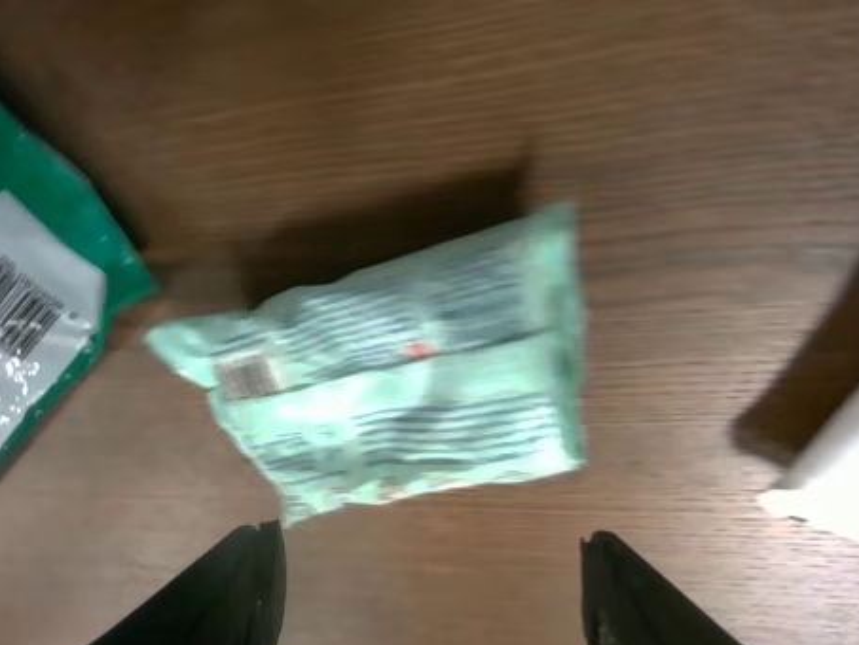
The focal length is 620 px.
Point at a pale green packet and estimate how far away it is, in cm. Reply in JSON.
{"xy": [391, 382], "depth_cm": 15.9}
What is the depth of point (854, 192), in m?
0.153
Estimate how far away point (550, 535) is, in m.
0.217
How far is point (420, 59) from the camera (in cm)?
16.2
